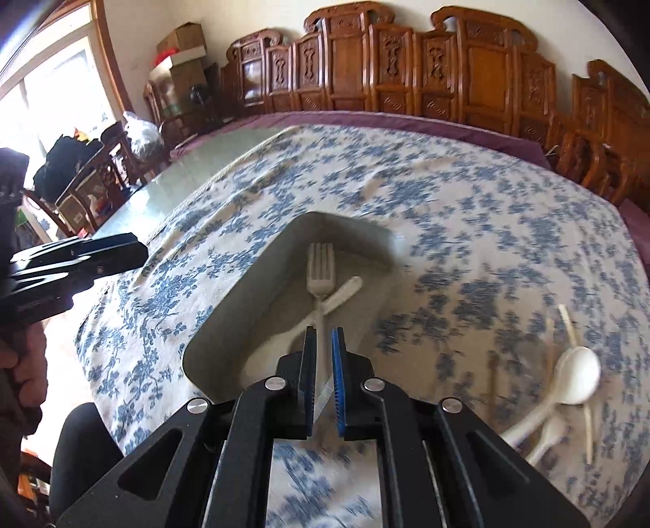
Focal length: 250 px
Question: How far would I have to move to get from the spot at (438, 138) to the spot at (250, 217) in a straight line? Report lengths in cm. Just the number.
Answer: 47.0

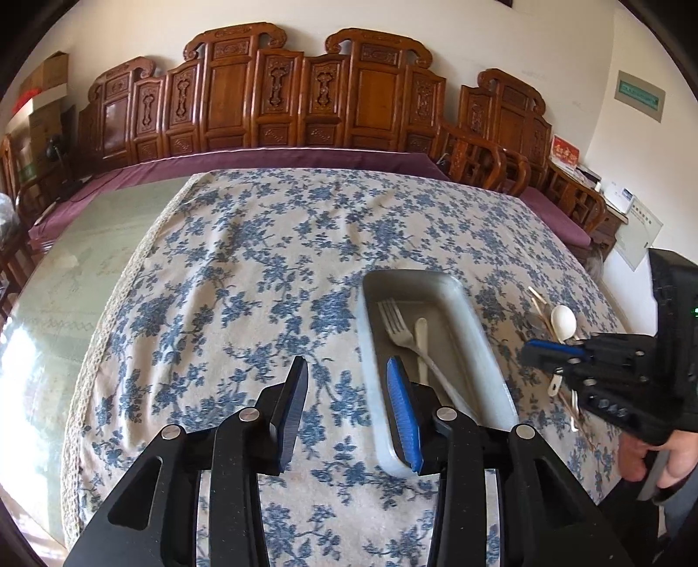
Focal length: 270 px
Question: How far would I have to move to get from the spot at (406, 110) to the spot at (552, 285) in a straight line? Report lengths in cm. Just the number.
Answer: 108.9

